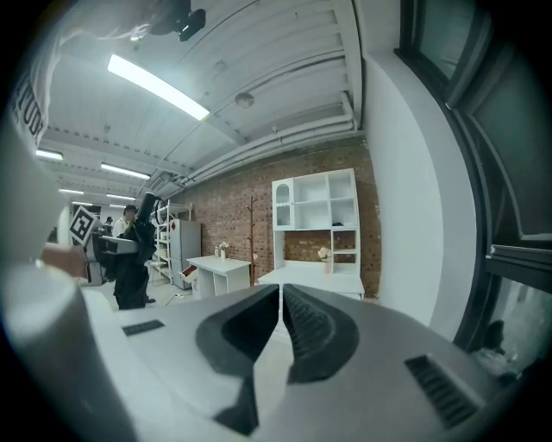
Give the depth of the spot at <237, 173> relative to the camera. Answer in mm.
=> I'd estimate 2528 millimetres.
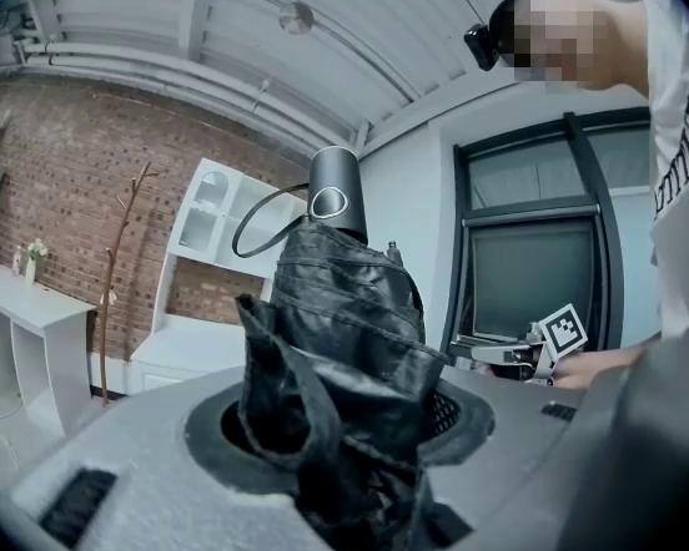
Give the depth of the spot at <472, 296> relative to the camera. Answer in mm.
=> I'd estimate 1238 millimetres.
